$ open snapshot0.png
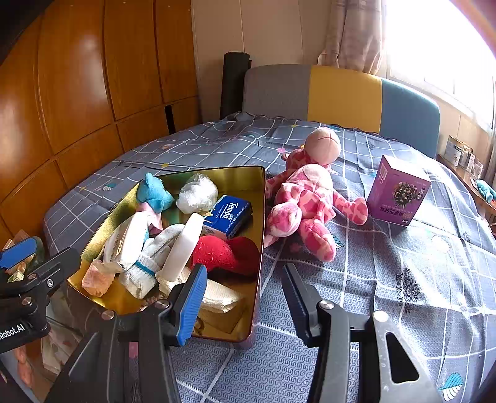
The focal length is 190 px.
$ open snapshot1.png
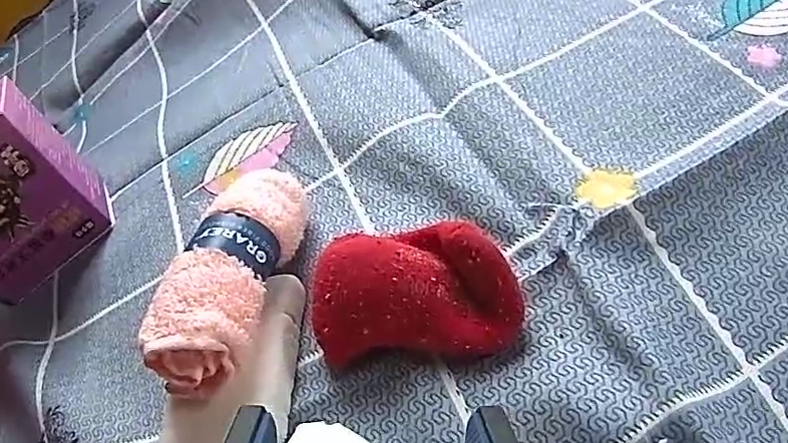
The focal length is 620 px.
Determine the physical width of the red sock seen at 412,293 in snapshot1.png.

~5.2 cm.

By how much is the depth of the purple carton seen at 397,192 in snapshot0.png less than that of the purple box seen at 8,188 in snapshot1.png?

7.7 cm.

